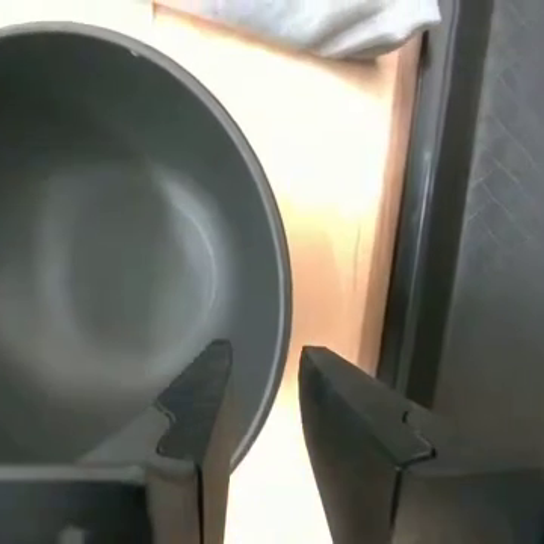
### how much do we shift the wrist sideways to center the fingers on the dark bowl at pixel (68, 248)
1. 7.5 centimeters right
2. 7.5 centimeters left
2

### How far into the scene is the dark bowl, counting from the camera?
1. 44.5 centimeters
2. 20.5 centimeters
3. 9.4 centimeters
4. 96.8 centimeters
2

